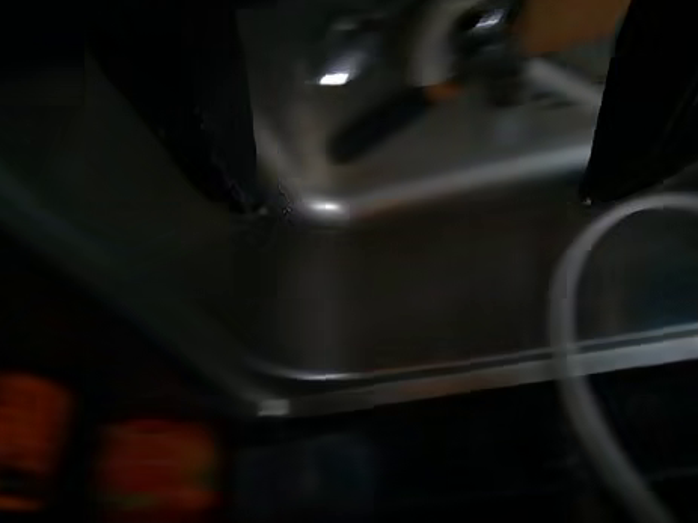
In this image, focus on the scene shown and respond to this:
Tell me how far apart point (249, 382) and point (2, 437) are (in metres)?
0.172

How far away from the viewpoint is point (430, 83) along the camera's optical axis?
0.464 m

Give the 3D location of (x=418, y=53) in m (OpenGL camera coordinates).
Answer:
(0.051, 0.152, -0.442)

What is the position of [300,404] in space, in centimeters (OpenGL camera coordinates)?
(-4.1, -12.3, -51.0)

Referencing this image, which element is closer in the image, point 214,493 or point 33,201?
point 33,201

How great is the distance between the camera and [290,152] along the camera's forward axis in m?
0.536

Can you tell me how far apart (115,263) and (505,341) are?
30.2 cm

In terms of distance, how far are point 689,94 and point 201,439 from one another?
1.540ft

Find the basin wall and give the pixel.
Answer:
(391, 290)

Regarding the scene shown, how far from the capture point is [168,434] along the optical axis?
1.548 feet

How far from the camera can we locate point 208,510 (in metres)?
0.461

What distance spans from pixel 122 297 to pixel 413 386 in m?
0.246

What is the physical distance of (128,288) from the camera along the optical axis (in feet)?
1.152

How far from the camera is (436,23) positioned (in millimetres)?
426

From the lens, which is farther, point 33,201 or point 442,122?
point 442,122

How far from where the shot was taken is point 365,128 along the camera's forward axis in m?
0.520

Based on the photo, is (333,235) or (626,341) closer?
(626,341)

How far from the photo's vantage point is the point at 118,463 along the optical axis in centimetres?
45.5
